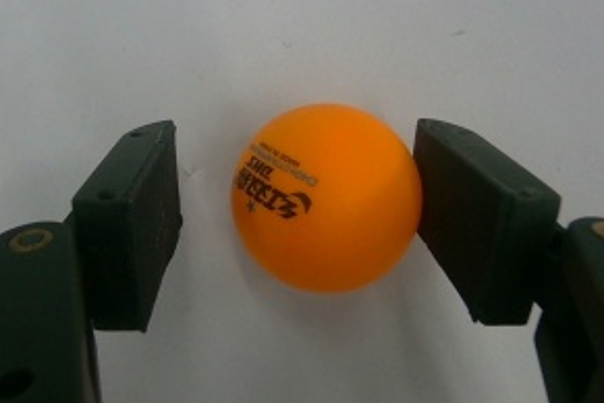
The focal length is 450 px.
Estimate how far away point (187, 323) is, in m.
0.117
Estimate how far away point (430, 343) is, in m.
0.116
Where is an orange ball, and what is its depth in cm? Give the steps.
Position in the image: (326, 192)
Edge pixels: (233, 198), (420, 198)
Size in pixels = 420 - 233 = 187 px
Real size ≈ 3.5 cm
Distance = focal length * real size / size in pixels = 450 * 3.5 / 187 = 8.4 cm
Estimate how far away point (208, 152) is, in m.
0.120
